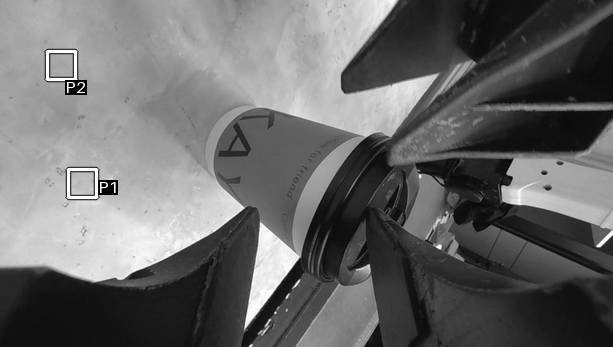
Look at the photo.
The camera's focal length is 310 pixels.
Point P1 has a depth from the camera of 161 mm.
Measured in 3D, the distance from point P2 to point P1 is 59 mm.
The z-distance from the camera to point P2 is 135 mm.
